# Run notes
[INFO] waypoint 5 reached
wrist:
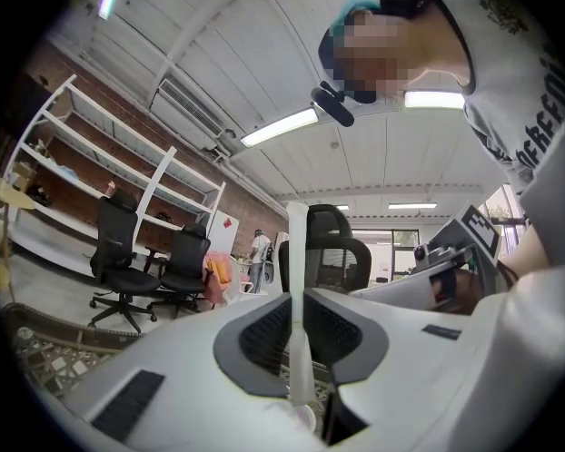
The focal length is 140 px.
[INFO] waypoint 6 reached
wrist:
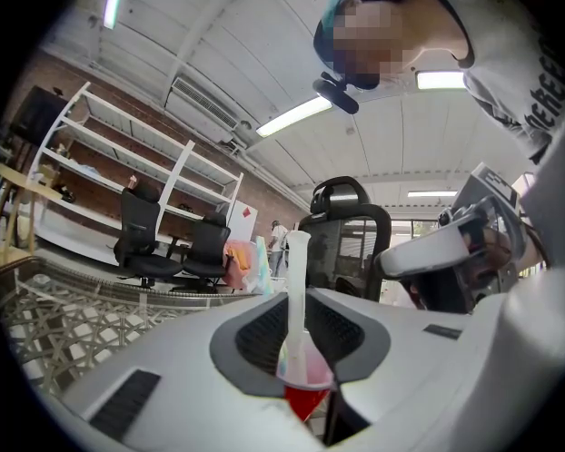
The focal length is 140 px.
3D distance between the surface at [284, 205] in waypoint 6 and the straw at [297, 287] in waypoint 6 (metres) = 3.98
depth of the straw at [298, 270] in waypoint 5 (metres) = 0.11
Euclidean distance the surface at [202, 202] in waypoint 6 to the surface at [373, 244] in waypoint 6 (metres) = 2.22
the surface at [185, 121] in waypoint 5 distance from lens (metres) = 1.47
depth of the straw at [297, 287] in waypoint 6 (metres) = 0.10
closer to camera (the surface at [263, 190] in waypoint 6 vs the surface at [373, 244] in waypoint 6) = surface at [373, 244] in waypoint 6
